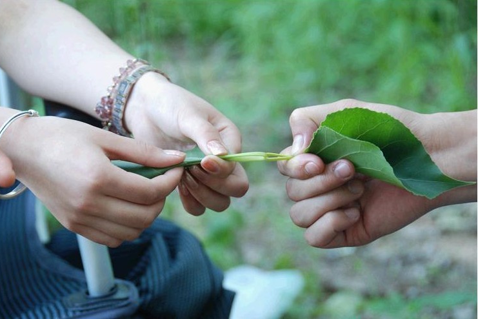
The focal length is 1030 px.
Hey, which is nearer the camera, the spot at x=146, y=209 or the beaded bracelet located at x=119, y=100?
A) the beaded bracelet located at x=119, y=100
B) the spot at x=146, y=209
B)
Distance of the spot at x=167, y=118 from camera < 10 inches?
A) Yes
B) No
B)
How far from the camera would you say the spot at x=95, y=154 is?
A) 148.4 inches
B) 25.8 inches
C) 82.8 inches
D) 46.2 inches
B)
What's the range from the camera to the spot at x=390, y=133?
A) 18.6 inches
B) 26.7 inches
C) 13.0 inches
B)
